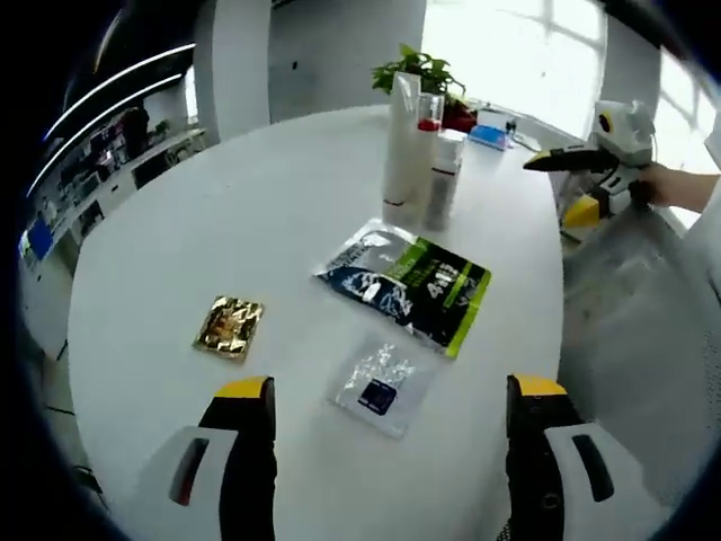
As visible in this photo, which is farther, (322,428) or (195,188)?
(195,188)

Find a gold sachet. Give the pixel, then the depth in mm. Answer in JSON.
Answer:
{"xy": [230, 326], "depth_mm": 185}

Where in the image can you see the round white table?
(169, 248)

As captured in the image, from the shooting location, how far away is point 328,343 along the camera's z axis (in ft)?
0.610

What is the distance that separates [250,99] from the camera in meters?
1.719

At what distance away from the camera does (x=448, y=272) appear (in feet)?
0.806

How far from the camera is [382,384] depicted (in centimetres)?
16.5

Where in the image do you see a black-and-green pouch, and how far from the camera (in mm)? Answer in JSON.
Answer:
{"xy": [408, 283], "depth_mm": 230}

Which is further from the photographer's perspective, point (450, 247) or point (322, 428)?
point (450, 247)

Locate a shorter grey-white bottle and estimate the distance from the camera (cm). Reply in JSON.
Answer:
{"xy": [444, 178], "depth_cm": 24.5}

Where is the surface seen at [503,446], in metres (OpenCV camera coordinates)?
(0.089, 0.126, 0.129)

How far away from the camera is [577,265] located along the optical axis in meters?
0.259

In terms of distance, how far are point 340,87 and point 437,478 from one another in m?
3.003

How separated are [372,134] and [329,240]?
55.1 cm

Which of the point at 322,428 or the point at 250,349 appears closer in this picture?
the point at 322,428

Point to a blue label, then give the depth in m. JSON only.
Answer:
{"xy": [381, 384], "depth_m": 0.165}

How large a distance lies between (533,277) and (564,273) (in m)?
0.082

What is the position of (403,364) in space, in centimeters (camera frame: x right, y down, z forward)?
(1.6, 6.7, 17.7)

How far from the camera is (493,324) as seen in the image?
0.206 m

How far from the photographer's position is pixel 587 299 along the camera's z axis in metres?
0.212

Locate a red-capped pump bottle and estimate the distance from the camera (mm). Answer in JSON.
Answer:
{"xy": [429, 118], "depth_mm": 239}

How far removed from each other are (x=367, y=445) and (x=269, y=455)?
90 millimetres

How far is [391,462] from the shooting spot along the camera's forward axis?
125mm
